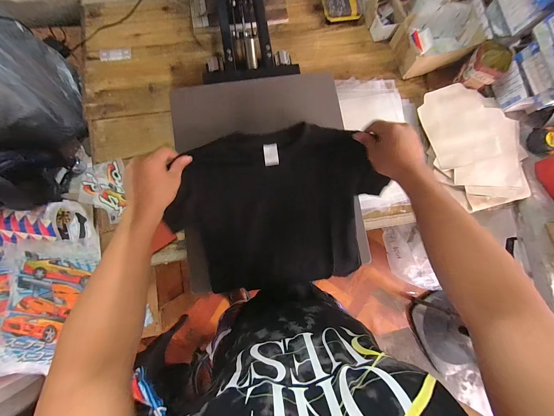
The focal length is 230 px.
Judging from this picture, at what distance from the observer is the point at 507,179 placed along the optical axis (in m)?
0.66

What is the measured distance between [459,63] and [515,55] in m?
0.13

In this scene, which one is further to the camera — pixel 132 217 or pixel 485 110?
pixel 485 110

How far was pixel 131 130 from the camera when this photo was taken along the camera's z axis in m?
0.64

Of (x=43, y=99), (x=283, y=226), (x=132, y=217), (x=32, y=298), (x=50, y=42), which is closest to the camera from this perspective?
(x=132, y=217)

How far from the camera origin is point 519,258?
2.415 feet

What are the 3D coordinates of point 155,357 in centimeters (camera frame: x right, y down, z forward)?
(-46.8, 57.5, 90.5)

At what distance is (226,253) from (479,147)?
0.74 metres

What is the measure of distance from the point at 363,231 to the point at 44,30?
1180 mm

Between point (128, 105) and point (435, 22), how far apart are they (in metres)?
0.90

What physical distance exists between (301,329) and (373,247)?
1.14 meters

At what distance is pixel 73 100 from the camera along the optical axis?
0.66 meters

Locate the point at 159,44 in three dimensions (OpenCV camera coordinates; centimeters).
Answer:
(-35.5, -49.5, 71.0)

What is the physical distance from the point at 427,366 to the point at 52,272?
70.31 inches

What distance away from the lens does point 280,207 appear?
48.0 centimetres

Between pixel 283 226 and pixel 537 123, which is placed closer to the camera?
pixel 283 226

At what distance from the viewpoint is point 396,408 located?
0.19m

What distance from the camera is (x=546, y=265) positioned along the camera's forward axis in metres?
0.65

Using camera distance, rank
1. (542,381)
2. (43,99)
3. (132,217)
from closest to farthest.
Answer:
(542,381) → (132,217) → (43,99)

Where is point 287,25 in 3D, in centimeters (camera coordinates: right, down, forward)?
(3.2, -56.9, 73.4)

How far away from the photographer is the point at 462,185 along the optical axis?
2.165 feet

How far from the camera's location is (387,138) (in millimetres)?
385
